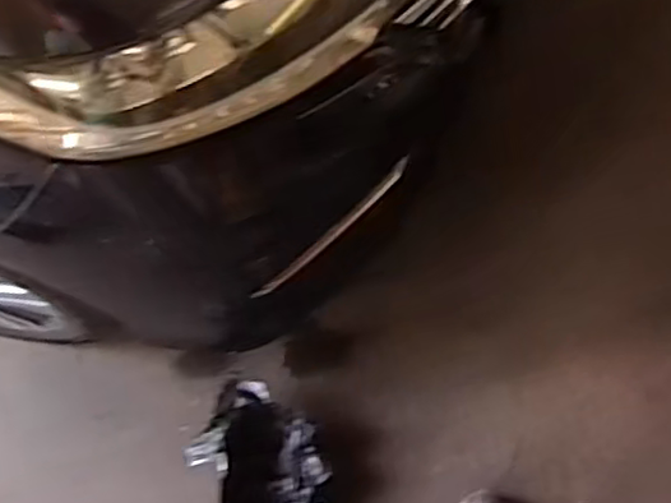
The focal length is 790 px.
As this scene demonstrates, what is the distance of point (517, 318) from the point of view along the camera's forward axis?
160.1 cm

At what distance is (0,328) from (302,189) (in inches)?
26.67

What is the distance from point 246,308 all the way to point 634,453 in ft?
2.653

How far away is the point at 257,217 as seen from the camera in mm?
1446

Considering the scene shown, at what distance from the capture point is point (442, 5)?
1388 mm

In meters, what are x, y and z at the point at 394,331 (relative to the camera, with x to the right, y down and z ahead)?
(0.121, 0.165, 1.592)

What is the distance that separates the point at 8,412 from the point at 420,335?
89.8cm

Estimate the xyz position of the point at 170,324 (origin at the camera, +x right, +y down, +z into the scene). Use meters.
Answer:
(-0.300, 0.137, 1.446)

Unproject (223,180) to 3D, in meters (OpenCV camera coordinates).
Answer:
(-0.189, -0.116, 1.377)

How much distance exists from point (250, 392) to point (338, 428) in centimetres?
19.5

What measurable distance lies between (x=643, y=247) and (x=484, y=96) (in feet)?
1.470

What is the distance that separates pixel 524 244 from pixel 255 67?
2.133 feet

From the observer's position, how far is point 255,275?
4.773 feet

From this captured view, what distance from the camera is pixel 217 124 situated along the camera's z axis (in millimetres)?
1028

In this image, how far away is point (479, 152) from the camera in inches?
64.86

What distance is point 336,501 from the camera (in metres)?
1.517

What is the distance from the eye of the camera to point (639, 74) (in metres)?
2.184

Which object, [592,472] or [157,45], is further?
[592,472]

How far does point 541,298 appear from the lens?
1.602 m

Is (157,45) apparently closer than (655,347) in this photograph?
Yes
